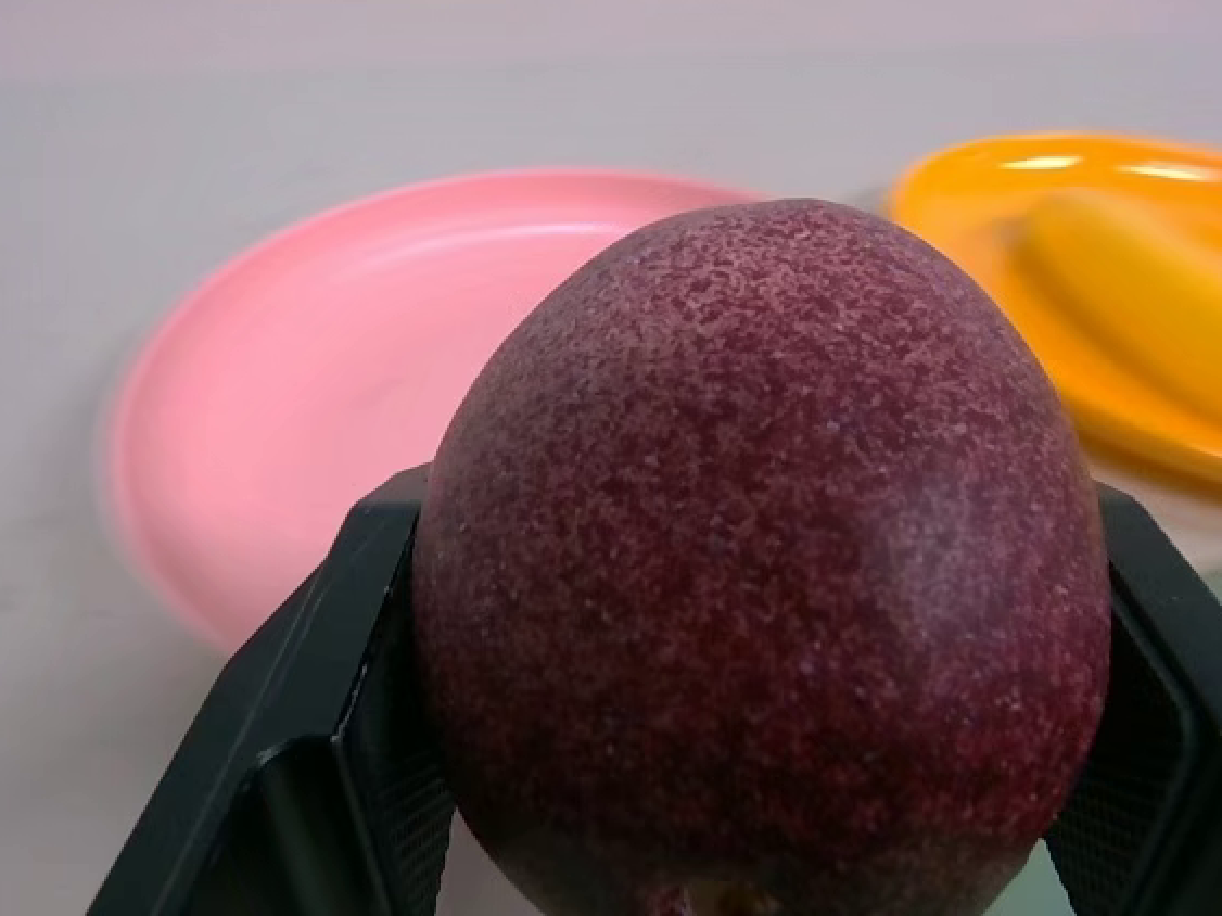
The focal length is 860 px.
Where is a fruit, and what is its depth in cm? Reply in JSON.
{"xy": [762, 567], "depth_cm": 5.5}
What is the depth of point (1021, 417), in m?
0.064
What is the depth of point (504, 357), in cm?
7.2
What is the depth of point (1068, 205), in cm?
27.2
